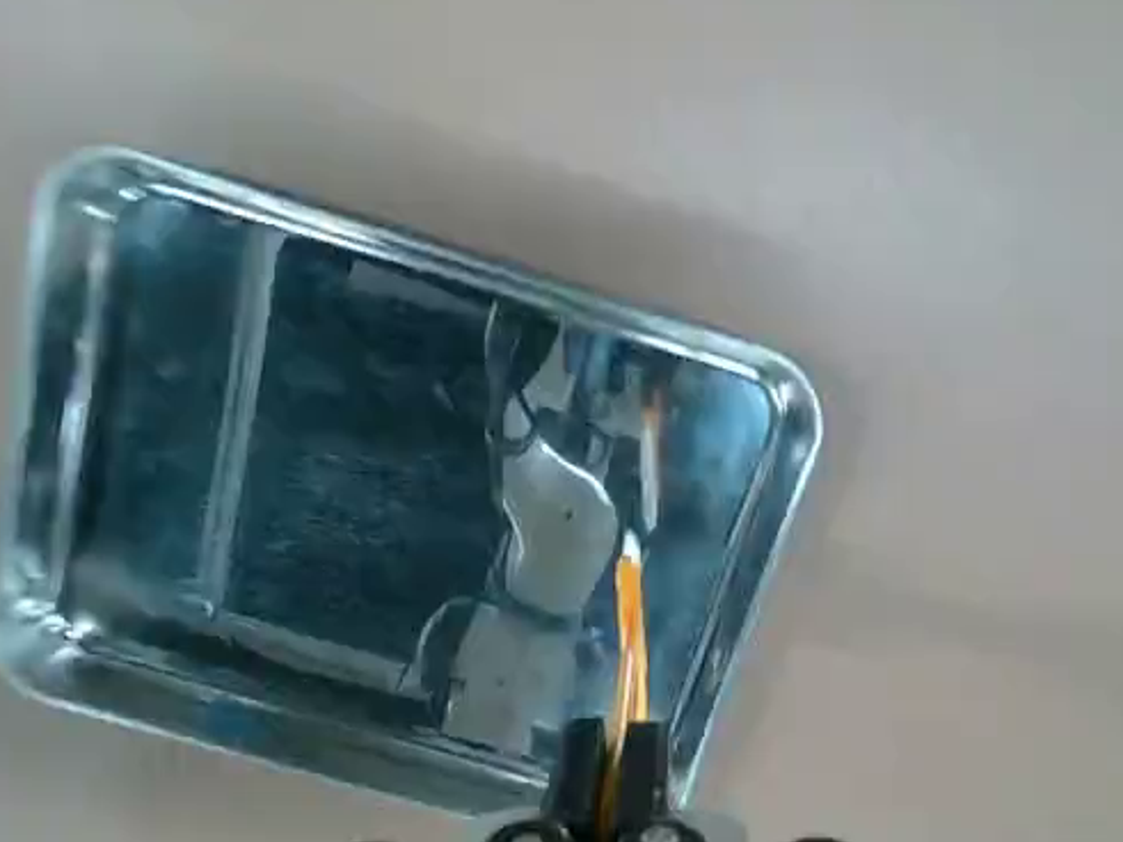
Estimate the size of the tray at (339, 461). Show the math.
Real span ≈ 26.9 cm
Edge pixels: (19, 404), (750, 619)
Span in pixels = √((750 − 19)² + (619 − 404)²) = 762 px
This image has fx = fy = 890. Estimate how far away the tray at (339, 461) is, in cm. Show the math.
Depth = focal length × real span ÷ span in pixels = 890 × 26.9 ÷ 762 = 31.4 cm
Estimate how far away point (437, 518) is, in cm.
32.9
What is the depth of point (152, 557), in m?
0.334
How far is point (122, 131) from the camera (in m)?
0.298
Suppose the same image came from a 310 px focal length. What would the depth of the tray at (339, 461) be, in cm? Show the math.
Depth = focal length × real span ÷ span in pixels = 310 × 26.9 ÷ 762 = 10.9 cm
